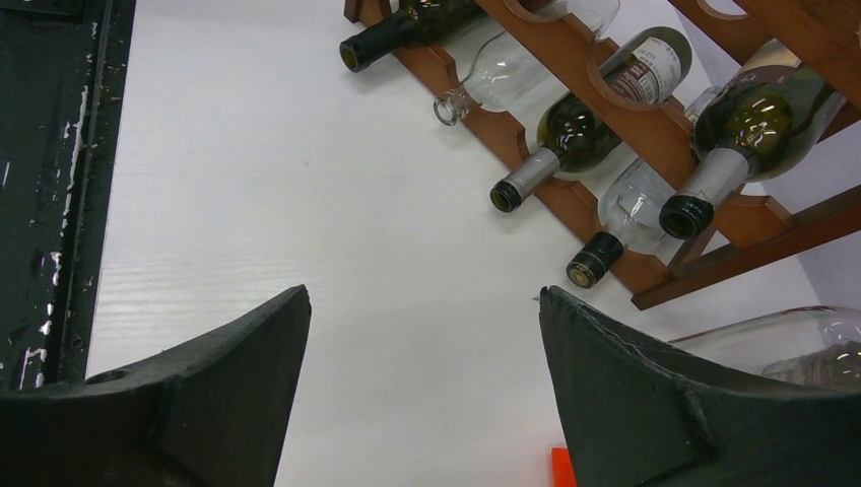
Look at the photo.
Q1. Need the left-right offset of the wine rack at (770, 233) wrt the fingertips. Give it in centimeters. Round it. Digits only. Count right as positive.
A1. 24

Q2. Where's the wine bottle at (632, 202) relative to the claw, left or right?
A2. right

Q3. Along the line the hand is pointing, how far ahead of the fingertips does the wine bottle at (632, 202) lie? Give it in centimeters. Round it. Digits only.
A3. 19

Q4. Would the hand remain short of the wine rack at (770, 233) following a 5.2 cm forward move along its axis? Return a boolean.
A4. true

